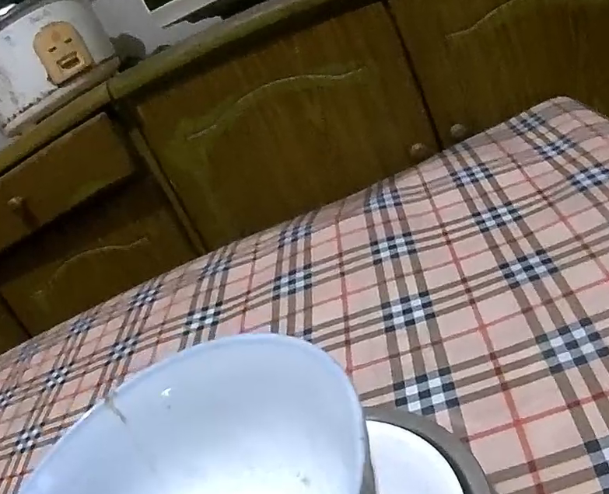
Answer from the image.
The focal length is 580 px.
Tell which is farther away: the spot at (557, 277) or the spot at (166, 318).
the spot at (166, 318)
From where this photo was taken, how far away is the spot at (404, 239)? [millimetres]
approximately 546 mm
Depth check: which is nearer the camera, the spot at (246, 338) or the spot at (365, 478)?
the spot at (365, 478)
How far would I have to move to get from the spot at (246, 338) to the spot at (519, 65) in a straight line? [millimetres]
approximately 691 mm
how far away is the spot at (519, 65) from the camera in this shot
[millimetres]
approximately 722 mm
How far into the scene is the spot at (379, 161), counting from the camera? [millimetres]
approximately 801 mm
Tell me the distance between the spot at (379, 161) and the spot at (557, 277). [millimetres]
approximately 430 mm
